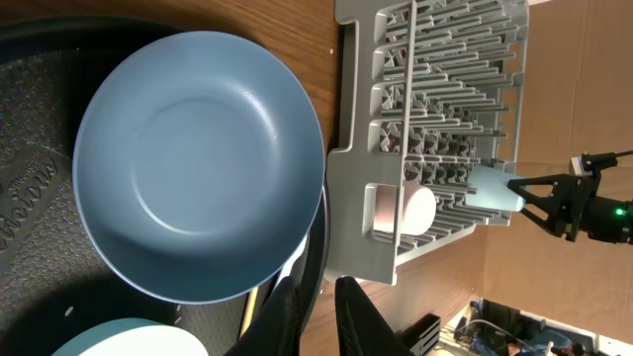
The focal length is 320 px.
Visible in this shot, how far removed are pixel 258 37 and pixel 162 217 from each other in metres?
0.188

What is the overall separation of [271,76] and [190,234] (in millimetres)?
152

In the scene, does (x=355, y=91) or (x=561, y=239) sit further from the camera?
(x=561, y=239)

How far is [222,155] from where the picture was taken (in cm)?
28.7

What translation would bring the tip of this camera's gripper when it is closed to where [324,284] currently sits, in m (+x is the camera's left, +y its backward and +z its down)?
(-0.009, -0.324, 0.104)

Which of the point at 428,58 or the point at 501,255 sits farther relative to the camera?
the point at 501,255

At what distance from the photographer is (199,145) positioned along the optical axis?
0.271m

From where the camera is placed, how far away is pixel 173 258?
255 mm

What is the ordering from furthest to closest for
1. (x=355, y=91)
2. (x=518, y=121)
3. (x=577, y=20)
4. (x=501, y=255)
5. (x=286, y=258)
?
(x=501, y=255) > (x=577, y=20) > (x=518, y=121) > (x=355, y=91) > (x=286, y=258)

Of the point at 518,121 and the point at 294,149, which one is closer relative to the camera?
the point at 294,149

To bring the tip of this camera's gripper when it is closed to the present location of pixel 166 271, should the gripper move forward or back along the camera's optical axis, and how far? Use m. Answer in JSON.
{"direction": "forward", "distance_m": 0.144}

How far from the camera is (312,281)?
1.232 ft

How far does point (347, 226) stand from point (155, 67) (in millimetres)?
253

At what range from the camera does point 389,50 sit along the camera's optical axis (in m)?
0.346

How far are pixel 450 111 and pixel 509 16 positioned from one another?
253 millimetres

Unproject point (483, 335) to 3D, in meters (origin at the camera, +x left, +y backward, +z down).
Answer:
(-1.616, -3.130, 1.546)

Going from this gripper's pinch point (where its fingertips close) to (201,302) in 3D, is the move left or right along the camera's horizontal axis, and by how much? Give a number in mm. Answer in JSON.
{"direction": "left", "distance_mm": 85}

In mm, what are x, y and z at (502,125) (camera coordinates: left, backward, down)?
(-400, -693, -116)

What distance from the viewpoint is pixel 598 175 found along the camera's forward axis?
1.569 feet

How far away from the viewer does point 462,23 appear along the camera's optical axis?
50.7 cm

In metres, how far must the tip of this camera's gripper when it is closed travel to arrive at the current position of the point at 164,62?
0.197

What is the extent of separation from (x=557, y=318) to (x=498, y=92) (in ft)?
2.003

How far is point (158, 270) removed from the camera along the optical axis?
0.233m

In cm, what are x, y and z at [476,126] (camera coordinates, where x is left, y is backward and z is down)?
(-33.0, -67.1, -11.0)

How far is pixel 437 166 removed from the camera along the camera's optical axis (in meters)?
0.594

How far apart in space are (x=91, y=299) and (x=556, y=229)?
1.935 ft

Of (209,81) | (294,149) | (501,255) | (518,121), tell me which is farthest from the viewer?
(501,255)
